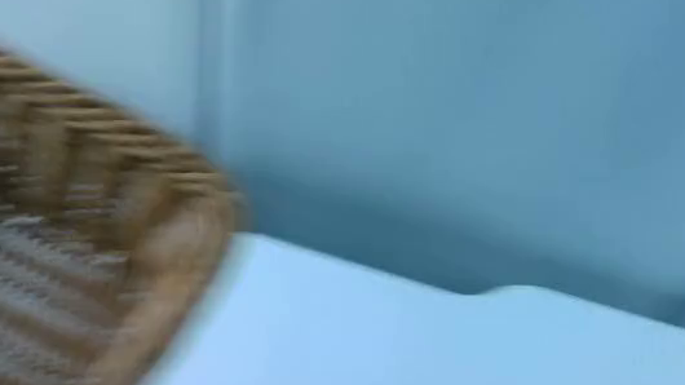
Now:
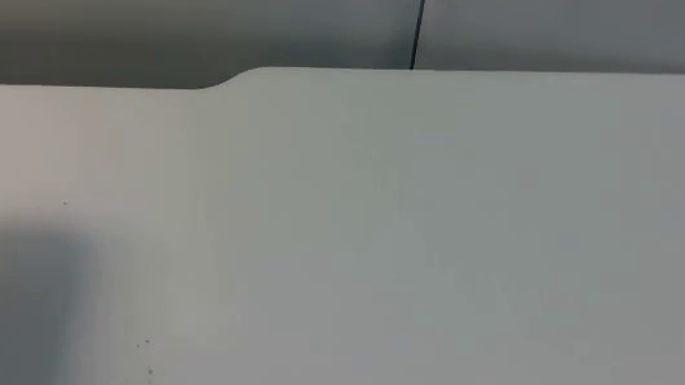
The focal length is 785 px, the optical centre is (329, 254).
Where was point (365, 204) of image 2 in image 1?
out of view
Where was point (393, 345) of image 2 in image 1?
out of view
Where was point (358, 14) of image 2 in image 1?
[670, 264]
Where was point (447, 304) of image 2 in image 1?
out of view
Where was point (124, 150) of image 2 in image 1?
[392, 353]
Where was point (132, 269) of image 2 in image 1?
out of view
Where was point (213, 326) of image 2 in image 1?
out of view
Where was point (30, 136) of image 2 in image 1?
[303, 309]
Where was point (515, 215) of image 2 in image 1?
out of view
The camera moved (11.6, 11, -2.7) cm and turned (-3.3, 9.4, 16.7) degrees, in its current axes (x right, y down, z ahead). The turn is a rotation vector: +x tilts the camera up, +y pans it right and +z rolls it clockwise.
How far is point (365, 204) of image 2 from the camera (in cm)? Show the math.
Match in image 1: out of view, so can't triangulate
Depth by eye ~ 54.5 cm
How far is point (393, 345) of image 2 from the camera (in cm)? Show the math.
Match in image 1: out of view, so can't triangulate
Depth by eye ~ 47.4 cm
